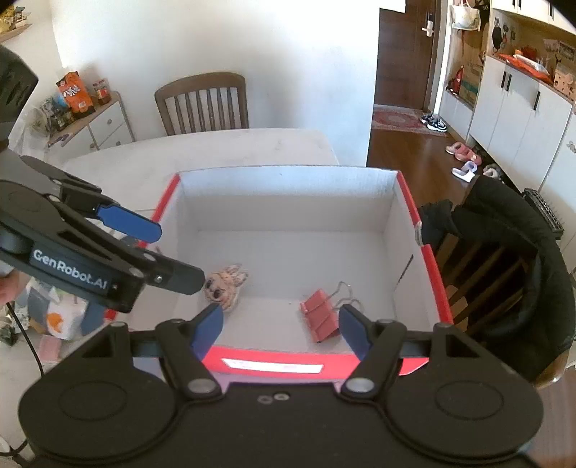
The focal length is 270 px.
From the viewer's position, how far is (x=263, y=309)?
30.1 centimetres

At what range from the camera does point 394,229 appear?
0.31m

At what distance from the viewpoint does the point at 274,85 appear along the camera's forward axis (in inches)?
42.82

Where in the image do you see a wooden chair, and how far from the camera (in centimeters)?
(203, 104), 115.1 centimeters

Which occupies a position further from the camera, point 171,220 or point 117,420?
point 171,220

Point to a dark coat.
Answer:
(518,252)

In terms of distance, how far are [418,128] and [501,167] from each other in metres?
0.97

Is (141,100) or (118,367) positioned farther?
(141,100)

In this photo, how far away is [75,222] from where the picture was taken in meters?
0.10

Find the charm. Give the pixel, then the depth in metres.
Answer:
[225, 286], 0.292 metres

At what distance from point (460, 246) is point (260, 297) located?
0.51 metres

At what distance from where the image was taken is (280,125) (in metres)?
1.25

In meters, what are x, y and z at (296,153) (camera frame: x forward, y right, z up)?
(0.524, 0.027, 0.189)

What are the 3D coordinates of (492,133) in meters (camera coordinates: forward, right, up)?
(1.506, 1.675, 0.901)

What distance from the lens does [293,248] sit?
14.08 inches

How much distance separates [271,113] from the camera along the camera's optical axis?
3.931 feet

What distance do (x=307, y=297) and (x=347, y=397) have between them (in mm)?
258

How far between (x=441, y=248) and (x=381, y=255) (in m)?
0.38

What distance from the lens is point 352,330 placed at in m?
0.11

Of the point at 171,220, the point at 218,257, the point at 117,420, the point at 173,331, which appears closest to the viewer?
the point at 117,420
